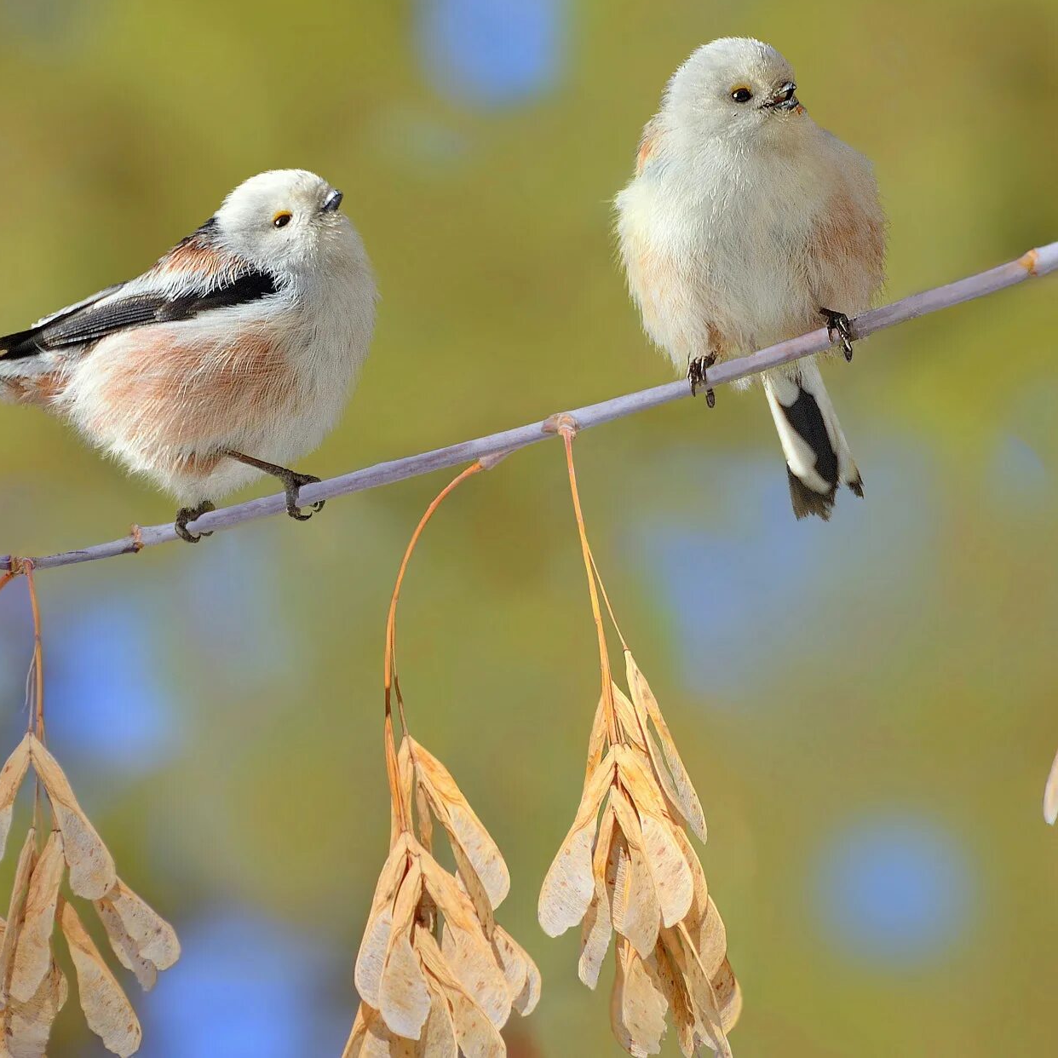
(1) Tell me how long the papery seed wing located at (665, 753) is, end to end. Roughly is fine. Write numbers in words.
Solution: Three centimetres
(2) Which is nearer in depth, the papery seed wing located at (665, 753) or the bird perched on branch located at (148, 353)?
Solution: The papery seed wing
